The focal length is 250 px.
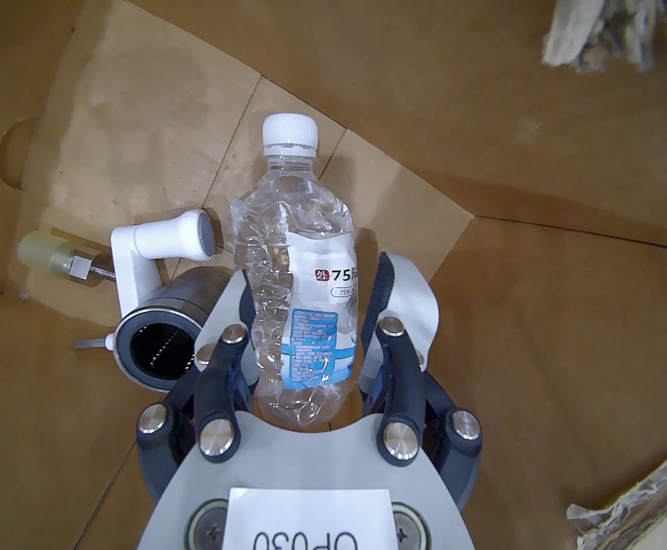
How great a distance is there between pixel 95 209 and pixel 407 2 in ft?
0.670

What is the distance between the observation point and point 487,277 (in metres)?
0.151

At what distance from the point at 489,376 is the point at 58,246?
26.6 centimetres

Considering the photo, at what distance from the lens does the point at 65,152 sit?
15.2 cm

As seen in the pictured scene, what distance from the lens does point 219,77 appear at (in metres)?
0.148

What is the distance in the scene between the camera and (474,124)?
83 millimetres

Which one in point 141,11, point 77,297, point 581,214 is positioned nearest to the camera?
point 581,214

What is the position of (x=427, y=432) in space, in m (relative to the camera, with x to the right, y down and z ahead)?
(0.033, 0.048, 0.072)

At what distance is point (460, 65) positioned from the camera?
0.205 feet

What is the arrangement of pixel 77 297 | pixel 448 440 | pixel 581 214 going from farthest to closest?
1. pixel 77 297
2. pixel 581 214
3. pixel 448 440

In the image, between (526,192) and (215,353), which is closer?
(215,353)

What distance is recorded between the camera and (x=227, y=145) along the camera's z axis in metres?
0.159

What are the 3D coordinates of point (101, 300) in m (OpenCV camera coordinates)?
(-0.160, 0.022, 0.182)

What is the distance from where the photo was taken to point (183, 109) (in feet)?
0.496

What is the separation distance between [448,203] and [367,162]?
0.068 m

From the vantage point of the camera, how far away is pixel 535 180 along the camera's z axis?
0.092 meters

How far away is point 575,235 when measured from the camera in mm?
111

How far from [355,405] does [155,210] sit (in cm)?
21.5

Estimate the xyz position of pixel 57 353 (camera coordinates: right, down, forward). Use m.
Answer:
(-0.175, 0.056, 0.161)

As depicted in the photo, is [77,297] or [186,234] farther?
[77,297]

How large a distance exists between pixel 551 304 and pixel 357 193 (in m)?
0.126

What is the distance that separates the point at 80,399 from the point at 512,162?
0.258 m

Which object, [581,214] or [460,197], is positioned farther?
[460,197]
